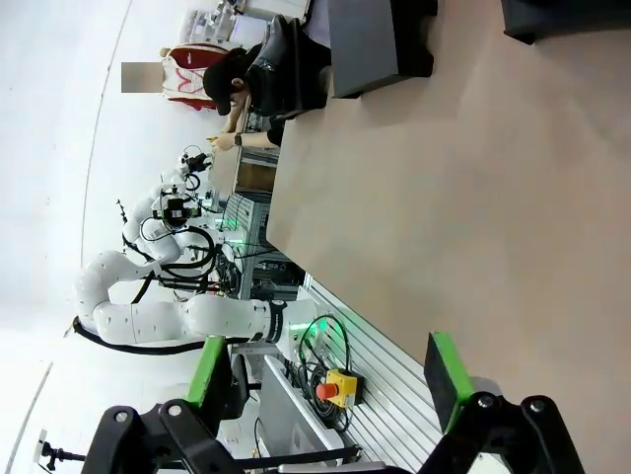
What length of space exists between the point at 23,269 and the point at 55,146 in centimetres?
170.6

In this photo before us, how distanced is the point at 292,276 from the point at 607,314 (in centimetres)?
217.5

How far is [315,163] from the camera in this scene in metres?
0.854

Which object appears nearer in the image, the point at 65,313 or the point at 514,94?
the point at 514,94

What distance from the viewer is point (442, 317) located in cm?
42.4

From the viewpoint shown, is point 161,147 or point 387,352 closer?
point 387,352

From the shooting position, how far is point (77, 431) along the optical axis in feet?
7.504

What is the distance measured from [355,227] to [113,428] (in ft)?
1.942

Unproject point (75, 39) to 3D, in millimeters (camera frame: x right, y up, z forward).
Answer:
(-3120, 2639, 3324)

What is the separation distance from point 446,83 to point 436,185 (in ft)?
0.489

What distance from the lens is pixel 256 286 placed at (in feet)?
7.428

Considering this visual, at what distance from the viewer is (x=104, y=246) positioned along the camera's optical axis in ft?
13.498

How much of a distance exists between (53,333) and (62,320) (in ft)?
1.124

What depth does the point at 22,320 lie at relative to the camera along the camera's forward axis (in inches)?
135.03

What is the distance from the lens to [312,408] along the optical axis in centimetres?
96.3

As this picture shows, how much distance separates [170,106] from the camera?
13.438 feet

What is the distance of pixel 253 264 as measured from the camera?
202.9 cm

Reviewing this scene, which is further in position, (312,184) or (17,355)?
(17,355)

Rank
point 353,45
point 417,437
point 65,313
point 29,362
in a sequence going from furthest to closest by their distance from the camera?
point 65,313 → point 29,362 → point 417,437 → point 353,45

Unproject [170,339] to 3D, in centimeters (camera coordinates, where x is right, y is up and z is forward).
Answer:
(-39.3, -25.5, 88.4)

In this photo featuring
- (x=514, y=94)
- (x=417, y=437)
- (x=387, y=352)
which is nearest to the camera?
(x=514, y=94)

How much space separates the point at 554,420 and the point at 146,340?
3.137 feet

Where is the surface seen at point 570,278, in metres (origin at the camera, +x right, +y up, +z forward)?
(0.232, -0.032, 0.269)
